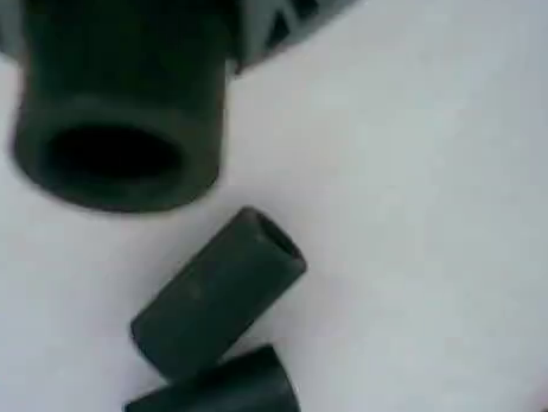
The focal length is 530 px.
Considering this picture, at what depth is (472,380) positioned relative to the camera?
208 mm

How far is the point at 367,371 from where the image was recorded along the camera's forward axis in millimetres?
213

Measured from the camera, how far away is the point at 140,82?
60 millimetres

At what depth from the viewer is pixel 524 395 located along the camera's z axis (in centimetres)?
20.3

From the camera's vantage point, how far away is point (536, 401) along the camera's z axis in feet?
0.660

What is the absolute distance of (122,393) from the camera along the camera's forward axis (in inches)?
8.62

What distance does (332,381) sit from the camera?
0.698ft

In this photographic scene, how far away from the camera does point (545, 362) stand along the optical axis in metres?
0.208

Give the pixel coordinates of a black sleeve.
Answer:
[119,128]
